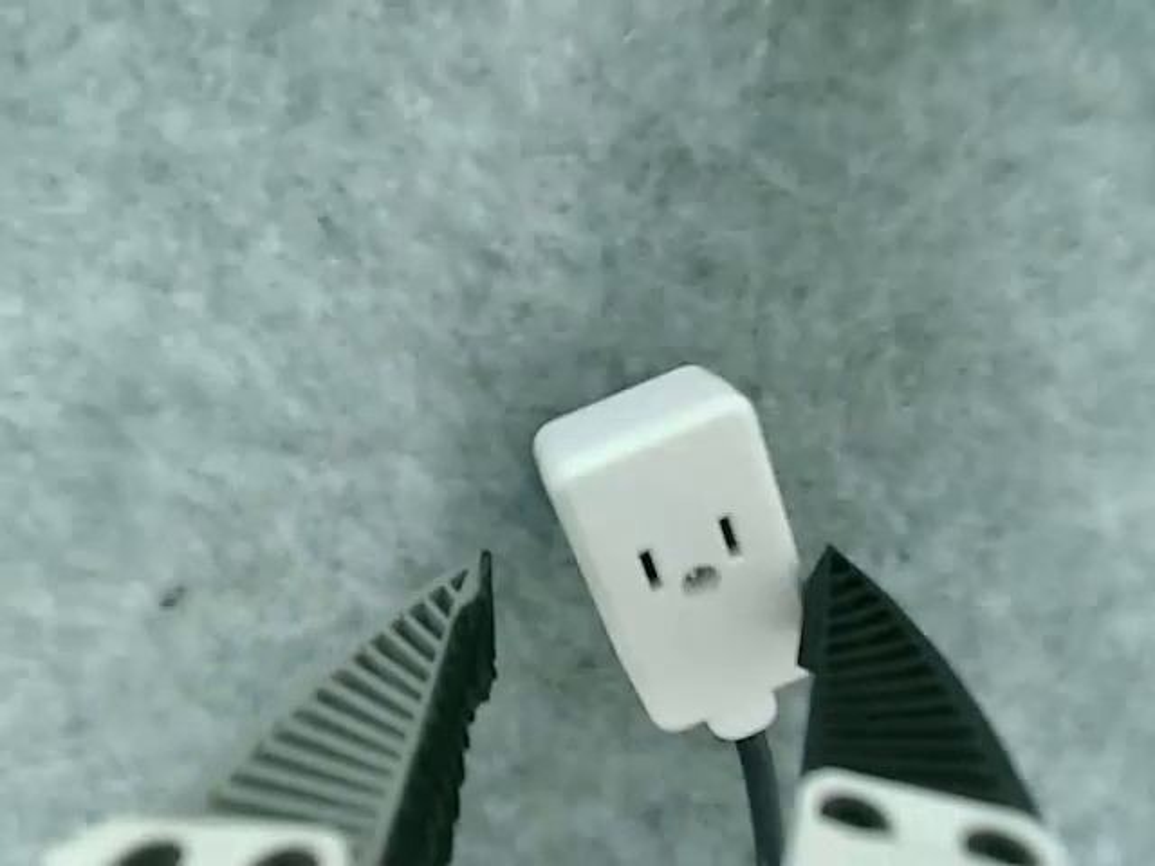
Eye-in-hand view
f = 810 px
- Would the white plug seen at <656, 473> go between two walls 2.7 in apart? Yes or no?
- Yes
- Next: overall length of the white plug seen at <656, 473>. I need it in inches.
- 2.2 in
